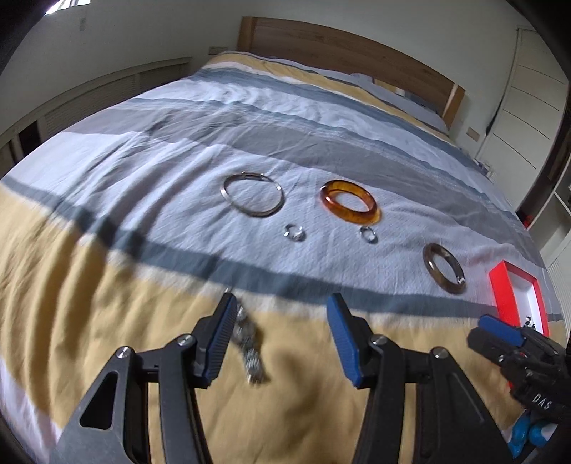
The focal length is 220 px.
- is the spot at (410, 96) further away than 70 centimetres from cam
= yes
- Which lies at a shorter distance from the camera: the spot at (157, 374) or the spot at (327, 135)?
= spot at (157, 374)
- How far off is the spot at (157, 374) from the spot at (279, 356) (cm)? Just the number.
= 9.2
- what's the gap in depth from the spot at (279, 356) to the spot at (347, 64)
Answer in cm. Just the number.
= 103.4
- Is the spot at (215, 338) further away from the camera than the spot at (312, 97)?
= no
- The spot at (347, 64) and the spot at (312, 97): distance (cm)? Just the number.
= 94.3
